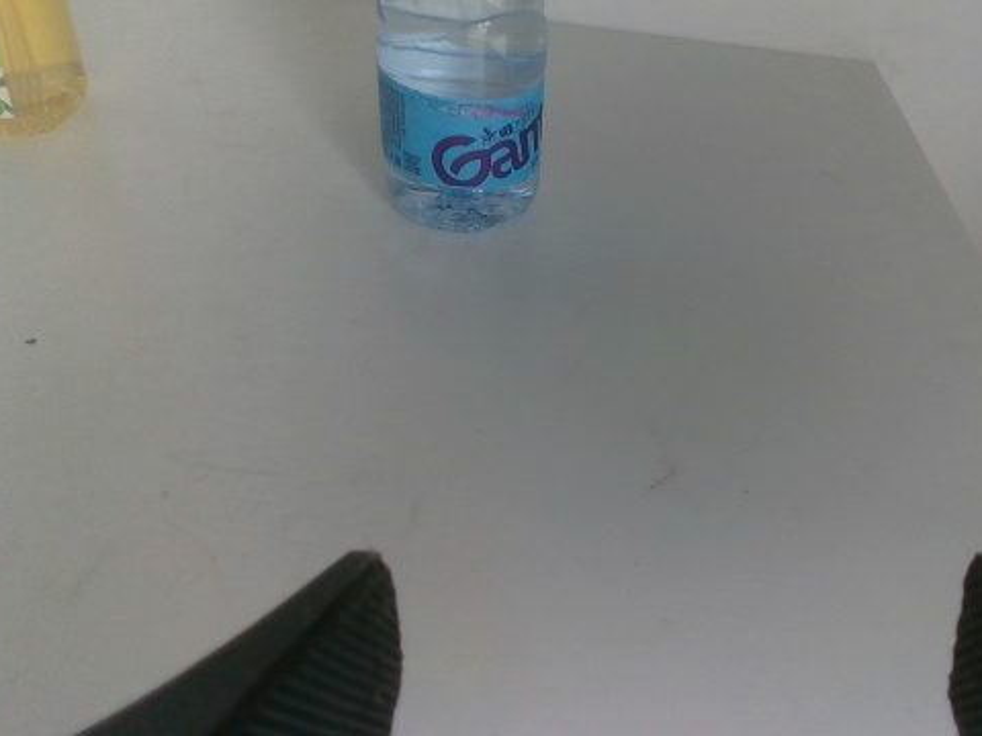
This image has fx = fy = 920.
**Question:** How far forward of the tool tip is the yellow bottle, along the tool axis?
**Answer:** 12.6 in

**Question:** Exercise: find the lateral displacement from the fingertips to the yellow bottle.
**Answer:** 10.7 in left

**Question:** wrist camera: gripper needs up or down to point at the yellow bottle?
**Answer:** up

